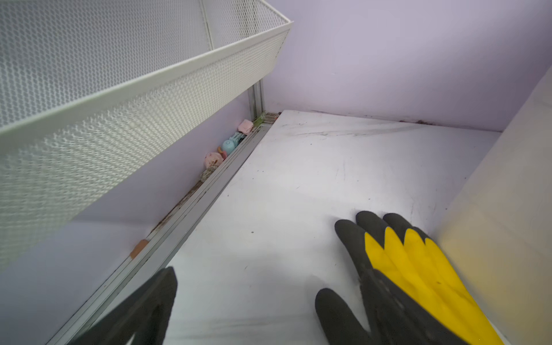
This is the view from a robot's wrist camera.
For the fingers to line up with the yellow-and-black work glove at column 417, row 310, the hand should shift 2.0 inches right.
